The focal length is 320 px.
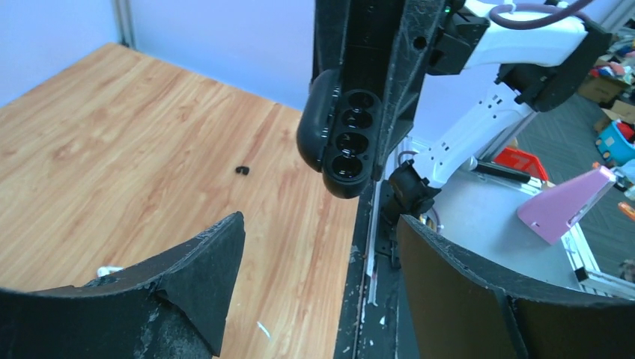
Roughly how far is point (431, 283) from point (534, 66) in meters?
0.464

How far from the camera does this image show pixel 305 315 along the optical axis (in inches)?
20.18

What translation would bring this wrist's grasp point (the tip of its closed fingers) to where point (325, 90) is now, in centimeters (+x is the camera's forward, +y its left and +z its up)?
(1.5, -0.2, 6.4)

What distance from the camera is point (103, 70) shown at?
0.735 meters

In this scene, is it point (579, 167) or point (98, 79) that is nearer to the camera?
point (98, 79)

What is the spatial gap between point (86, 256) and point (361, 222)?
1.561 ft

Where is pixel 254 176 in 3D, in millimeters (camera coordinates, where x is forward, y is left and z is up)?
(662, 141, 12)

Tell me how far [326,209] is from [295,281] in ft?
0.558

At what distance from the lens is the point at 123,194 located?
21.88 inches

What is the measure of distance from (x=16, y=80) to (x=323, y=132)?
0.761 m

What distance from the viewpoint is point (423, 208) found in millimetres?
600

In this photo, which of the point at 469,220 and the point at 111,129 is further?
the point at 469,220

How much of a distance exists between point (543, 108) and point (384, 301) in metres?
0.394

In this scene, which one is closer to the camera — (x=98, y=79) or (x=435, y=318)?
(x=435, y=318)

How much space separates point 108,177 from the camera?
567mm

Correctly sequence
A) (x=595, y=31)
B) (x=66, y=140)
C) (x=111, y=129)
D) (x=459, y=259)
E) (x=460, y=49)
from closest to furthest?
1. (x=459, y=259)
2. (x=460, y=49)
3. (x=595, y=31)
4. (x=66, y=140)
5. (x=111, y=129)

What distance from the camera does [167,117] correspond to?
2.294 feet

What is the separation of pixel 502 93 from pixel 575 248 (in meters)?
0.572

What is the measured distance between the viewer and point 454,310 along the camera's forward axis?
86mm

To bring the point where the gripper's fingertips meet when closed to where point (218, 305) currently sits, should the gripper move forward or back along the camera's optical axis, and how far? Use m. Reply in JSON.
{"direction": "back", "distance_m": 0.038}

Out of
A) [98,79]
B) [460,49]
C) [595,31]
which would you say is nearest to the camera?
[460,49]

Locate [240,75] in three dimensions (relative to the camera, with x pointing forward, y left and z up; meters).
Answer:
(0.876, 0.224, 0.290)

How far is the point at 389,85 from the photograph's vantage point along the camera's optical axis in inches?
7.20

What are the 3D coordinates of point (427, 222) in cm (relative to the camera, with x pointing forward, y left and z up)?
(72.6, -23.5, -9.0)

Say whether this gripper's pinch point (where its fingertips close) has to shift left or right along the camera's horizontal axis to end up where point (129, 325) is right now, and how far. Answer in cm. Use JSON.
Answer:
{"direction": "left", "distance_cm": 3.5}

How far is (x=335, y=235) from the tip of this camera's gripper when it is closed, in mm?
486

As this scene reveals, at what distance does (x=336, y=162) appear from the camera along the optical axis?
154mm
